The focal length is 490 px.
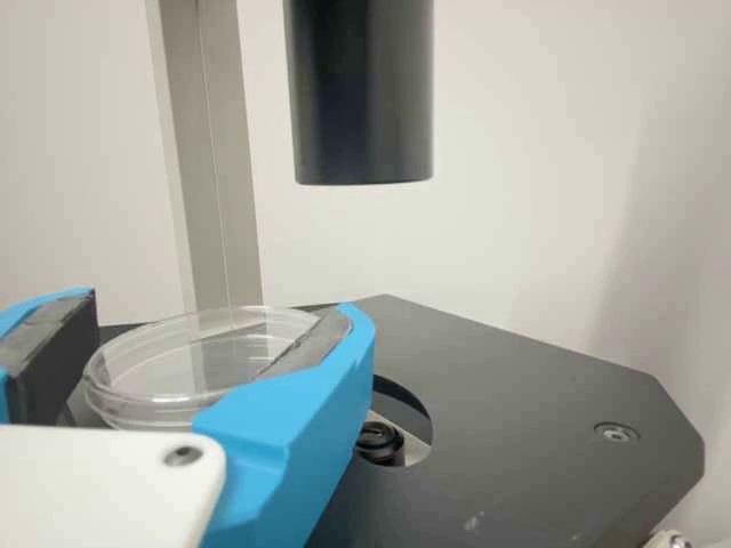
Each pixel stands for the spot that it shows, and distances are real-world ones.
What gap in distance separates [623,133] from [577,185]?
4.0 centimetres

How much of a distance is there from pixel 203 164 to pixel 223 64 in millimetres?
47

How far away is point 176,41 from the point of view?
219 mm

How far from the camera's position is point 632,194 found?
0.295 meters

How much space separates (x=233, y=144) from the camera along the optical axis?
24.3 cm

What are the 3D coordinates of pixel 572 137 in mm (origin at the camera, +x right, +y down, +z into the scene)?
(129, -85, 313)

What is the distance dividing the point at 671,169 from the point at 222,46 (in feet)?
0.795

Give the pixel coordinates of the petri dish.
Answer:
(189, 363)

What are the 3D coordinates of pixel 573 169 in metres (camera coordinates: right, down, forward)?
(0.132, -0.066, 0.317)

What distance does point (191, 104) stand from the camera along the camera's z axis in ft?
0.752

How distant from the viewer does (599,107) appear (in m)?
0.298

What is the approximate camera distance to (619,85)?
286 millimetres

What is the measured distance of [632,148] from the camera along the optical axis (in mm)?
289

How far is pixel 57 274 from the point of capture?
26.94 inches
